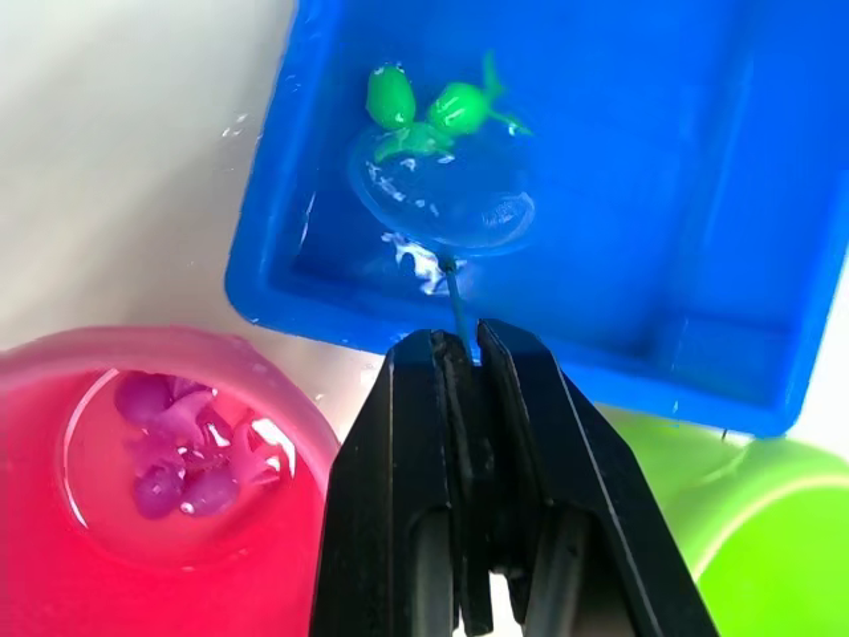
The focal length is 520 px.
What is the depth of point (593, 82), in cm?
21.2
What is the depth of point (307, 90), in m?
0.128
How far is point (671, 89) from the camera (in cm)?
22.0
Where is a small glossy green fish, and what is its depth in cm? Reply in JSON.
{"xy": [390, 100], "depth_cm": 17.8}
